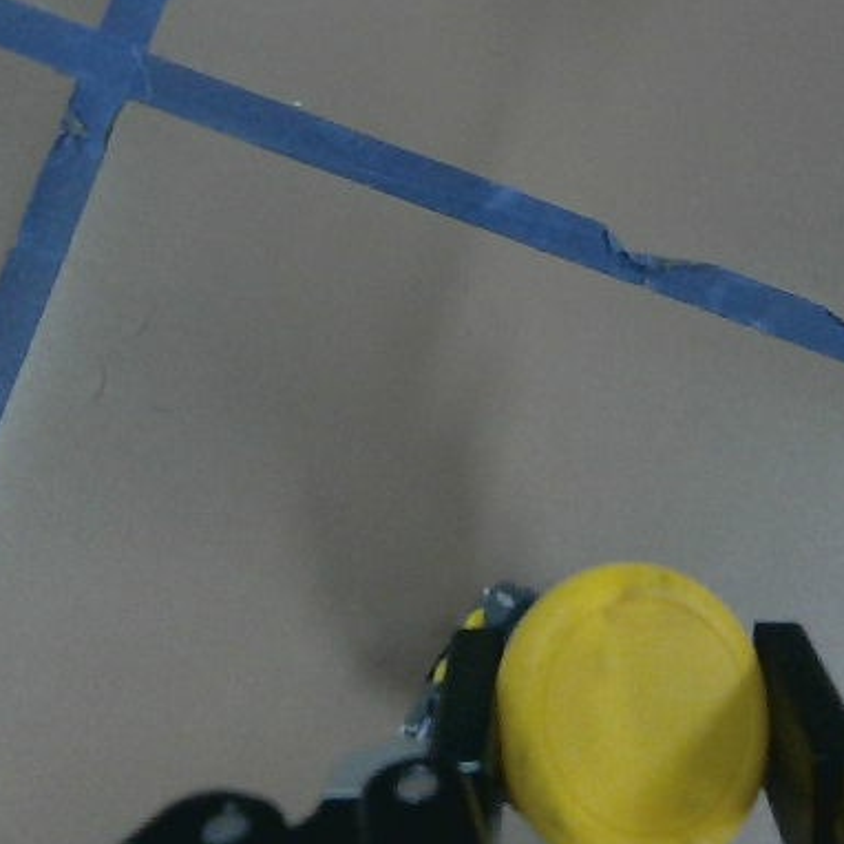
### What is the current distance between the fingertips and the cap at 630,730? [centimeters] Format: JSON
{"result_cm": 2.5}

